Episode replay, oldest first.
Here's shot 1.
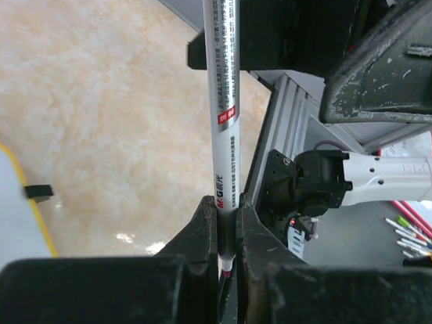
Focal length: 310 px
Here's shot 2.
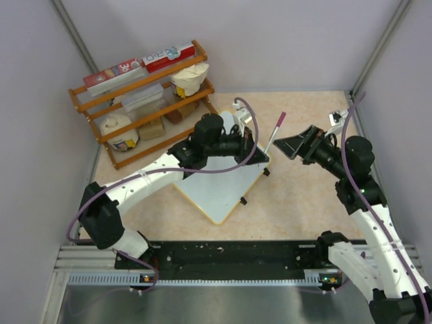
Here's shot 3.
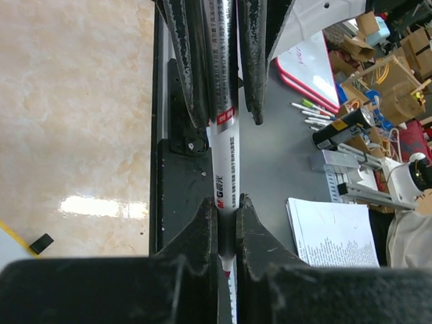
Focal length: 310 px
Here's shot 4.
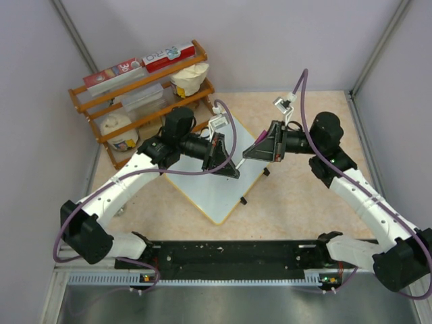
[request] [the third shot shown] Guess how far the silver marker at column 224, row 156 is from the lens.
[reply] 11 cm
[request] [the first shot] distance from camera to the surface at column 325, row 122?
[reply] 9 cm
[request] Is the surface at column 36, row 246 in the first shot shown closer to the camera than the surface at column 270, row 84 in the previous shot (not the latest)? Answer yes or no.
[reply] yes
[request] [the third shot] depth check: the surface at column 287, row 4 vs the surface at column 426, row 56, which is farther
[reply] the surface at column 426, row 56
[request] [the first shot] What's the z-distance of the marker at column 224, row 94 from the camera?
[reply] 10 cm
